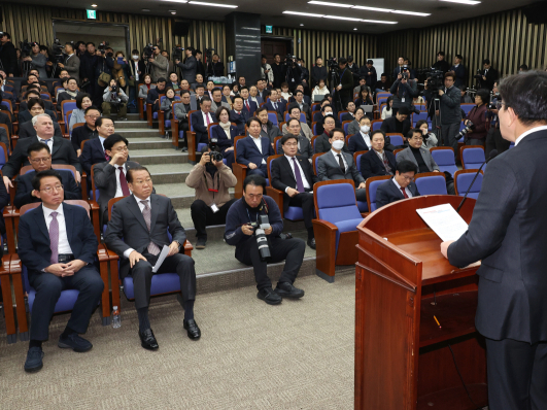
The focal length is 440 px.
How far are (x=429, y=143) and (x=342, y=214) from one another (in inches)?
98.0

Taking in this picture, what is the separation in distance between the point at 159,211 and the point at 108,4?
8.72 m

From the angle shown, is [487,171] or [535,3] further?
[535,3]

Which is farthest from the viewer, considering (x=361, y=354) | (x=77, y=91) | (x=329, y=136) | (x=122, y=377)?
(x=77, y=91)

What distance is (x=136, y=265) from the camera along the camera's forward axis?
9.13 ft

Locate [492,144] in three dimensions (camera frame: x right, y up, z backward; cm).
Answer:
(289, 79, -571)

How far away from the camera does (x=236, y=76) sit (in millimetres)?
10836

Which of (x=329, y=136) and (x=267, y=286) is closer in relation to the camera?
(x=267, y=286)

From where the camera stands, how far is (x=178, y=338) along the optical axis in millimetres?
2816

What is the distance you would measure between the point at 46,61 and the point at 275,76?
494 centimetres

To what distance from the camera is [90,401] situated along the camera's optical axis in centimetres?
217

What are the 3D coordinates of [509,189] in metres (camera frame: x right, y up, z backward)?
(0.65, 0.04, -1.19)

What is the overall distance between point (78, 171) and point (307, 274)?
88.9 inches

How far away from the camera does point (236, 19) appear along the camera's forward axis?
35.1 ft

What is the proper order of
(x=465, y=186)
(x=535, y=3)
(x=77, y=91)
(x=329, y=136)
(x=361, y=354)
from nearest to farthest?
1. (x=361, y=354)
2. (x=465, y=186)
3. (x=329, y=136)
4. (x=77, y=91)
5. (x=535, y=3)

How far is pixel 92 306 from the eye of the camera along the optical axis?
2.72m

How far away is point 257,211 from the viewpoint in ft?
11.5

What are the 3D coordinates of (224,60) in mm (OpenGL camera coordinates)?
(-1325, 3898, -11963)

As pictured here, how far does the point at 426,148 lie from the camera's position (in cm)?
510

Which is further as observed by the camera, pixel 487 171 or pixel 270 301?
pixel 270 301

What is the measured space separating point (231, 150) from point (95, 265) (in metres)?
2.67

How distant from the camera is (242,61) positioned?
10892 millimetres

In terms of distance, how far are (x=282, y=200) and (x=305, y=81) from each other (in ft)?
22.1
